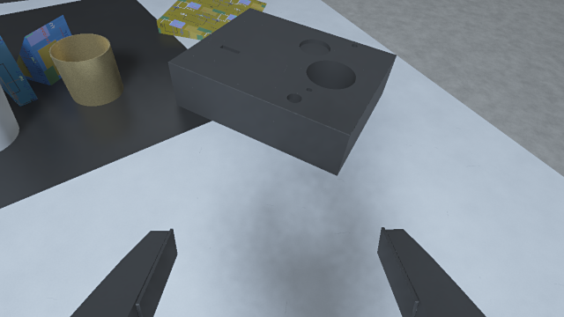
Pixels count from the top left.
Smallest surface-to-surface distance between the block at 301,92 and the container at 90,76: 6 centimeters
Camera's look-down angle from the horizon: 48°
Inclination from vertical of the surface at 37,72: 0°
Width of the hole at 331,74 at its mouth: 5 centimeters
